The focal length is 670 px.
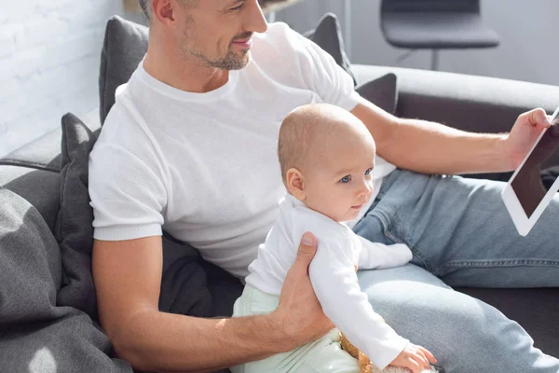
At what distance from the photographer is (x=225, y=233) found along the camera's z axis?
1.45 meters

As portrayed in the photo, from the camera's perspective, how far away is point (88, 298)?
125 centimetres

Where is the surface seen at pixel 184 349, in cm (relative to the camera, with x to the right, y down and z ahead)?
(-17, 29, 120)

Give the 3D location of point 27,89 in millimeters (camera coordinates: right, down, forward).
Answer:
(-954, -365, 2547)

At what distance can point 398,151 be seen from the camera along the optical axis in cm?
164

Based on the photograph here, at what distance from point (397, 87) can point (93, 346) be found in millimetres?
1156

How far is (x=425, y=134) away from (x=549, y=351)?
565mm

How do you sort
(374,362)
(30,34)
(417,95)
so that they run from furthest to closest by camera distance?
(30,34) → (417,95) → (374,362)

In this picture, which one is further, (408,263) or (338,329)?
(408,263)

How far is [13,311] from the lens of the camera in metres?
1.05

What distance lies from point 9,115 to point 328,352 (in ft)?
5.80

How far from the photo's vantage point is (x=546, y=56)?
357cm

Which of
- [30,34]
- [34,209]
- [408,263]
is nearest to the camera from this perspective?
[34,209]

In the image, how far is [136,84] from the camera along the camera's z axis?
1415 mm

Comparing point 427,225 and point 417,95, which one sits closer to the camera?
point 427,225

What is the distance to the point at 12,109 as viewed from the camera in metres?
2.47

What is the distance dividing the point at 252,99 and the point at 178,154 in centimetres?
22

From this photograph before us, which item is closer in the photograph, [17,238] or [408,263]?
[17,238]

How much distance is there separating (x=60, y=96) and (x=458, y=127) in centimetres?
169

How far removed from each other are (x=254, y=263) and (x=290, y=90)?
459mm

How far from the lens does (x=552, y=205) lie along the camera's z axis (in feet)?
5.02

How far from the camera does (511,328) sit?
3.99ft

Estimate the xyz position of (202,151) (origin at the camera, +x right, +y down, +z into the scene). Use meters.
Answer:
(-0.16, -0.07, 1.40)
